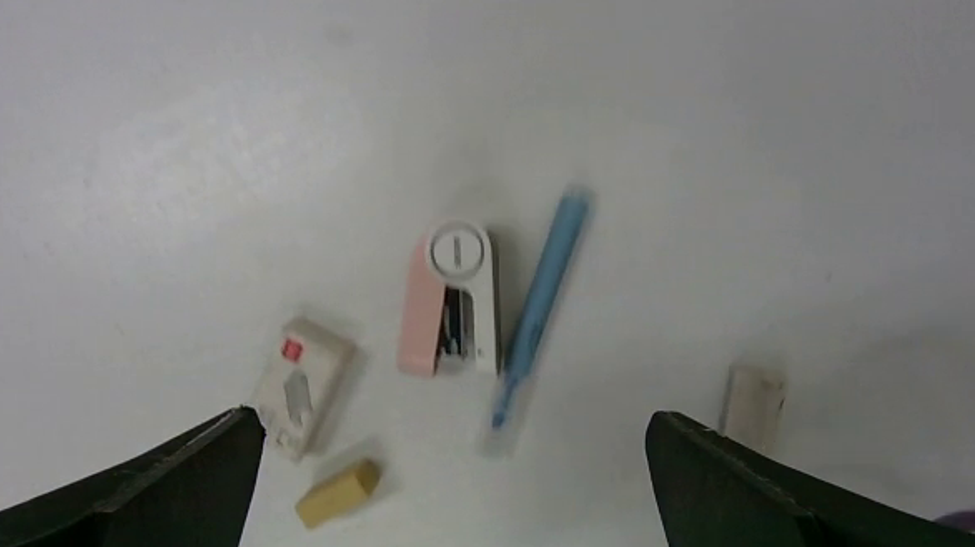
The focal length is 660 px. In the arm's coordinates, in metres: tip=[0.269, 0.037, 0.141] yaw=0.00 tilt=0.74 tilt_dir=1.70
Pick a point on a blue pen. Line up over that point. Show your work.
Blue pen: pixel (533, 306)
Spot straight below the gripper: (488, 353)
Offset right in the picture ≈ 0.017 m
Offset up in the picture ≈ 0.017 m
Picture right, in the arm's axes = (cos(yaw), sin(yaw)) = (cos(0.00), sin(0.00)) = (1.000, 0.000)
Picture up, in the arm's axes = (-sin(yaw), cos(yaw)) = (0.000, 1.000)
Move = offset right · picture right + offset up · picture up = 0.017 · (1.000, 0.000) + 0.017 · (0.000, 1.000) = (0.017, 0.017) m
New position = tip + move = (0.269, 0.037) + (0.017, 0.017) = (0.286, 0.054) m
Length of the move = √(0.017² + 0.017²) = 0.024 m
Lined up already (within 0.02 m)? 0.024 ≥ 0.02, so no
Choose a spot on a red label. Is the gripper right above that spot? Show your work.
Red label: pixel (292, 349)
Spot straight below the gripper: (488, 353)
Offset right in the picture ≈ -0.083 m
Offset up in the picture ≈ -0.001 m
Picture right, in the arm's axes = (cos(yaw), sin(yaw)) = (cos(0.00), sin(0.00)) = (1.000, 0.000)
Picture up, in the arm's axes = (-sin(yaw), cos(yaw)) = (0.000, 1.000)
Move = offset right · picture right + offset up · picture up = -0.083 · (1.000, 0.000) + (-0.001) · (0.000, 1.000) = (-0.083, -0.001) m
New position = tip + move = (0.269, 0.037) + (-0.083, -0.001) = (0.186, 0.036) m
Length of the move = √((-0.083)² + (-0.001)²) = 0.083 m
Lined up (within 0.02 m)? 0.083 ≥ 0.02, so no
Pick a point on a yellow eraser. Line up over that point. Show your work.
Yellow eraser: pixel (338, 494)
Spot straight below the gripper: (488, 353)
Offset right in the picture ≈ -0.064 m
Offset up in the picture ≈ -0.062 m
Picture right, in the arm's axes = (cos(yaw), sin(yaw)) = (cos(0.00), sin(0.00)) = (1.000, 0.000)
Picture up, in the arm's axes = (-sin(yaw), cos(yaw)) = (0.000, 1.000)
Move = offset right · picture right + offset up · picture up = -0.064 · (1.000, 0.000) + (-0.062) · (0.000, 1.000) = (-0.064, -0.062) m
New position = tip + move = (0.269, 0.037) + (-0.064, -0.062) = (0.205, -0.025) m
Length of the move = √((-0.064)² + (-0.062)²) = 0.089 m
Lined up already (within 0.02 m)? 0.089 ≥ 0.02, so no
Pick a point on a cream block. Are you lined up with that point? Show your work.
Cream block: pixel (754, 404)
Spot straight below the gripper: (488, 353)
Offset right in the picture ≈ 0.105 m
Offset up in the picture ≈ -0.022 m
Picture right, in the arm's axes = (cos(yaw), sin(yaw)) = (cos(0.00), sin(0.00)) = (1.000, 0.000)
Picture up, in the arm's axes = (-sin(yaw), cos(yaw)) = (0.000, 1.000)
Move = offset right · picture right + offset up · picture up = 0.105 · (1.000, 0.000) + (-0.022) · (0.000, 1.000) = (0.105, -0.022) m
New position = tip + move = (0.269, 0.037) + (0.105, -0.022) = (0.374, 0.015) m
Length of the move = √(0.105² + (-0.022)²) = 0.107 m
Lined up (within 0.02 m)? 0.107 ≥ 0.02, so no
